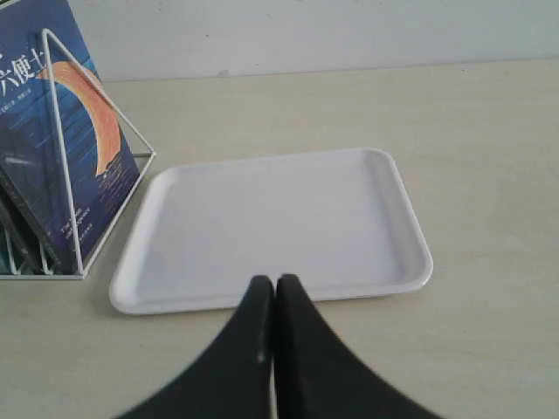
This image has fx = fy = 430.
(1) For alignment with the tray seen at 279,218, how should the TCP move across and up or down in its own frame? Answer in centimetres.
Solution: Shift 0.5 cm right and 9.4 cm down.
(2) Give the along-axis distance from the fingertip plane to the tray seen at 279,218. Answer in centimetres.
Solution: Roughly 27.2 cm.
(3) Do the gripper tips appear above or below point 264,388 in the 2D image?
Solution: In the 2D image, the gripper tips are above point 264,388.
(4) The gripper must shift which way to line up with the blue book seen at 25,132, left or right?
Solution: Going by the photo, left.
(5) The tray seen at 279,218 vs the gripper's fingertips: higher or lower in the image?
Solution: The tray seen at 279,218 is higher in the image.
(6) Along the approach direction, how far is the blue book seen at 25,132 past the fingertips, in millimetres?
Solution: It's 237 mm.
